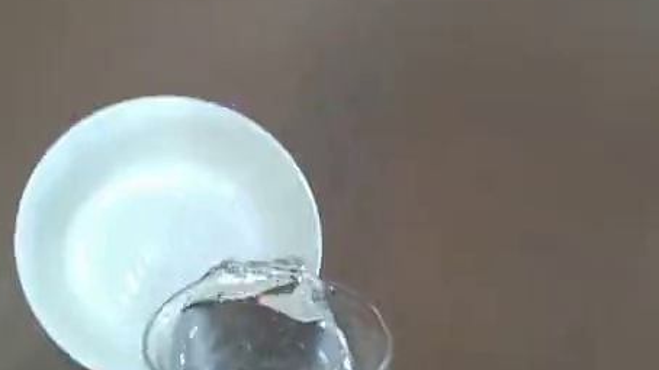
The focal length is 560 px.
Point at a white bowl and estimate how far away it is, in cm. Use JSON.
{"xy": [158, 189], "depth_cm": 24.9}
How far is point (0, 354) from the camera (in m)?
0.234
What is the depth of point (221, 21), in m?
0.302
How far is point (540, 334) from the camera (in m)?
0.316
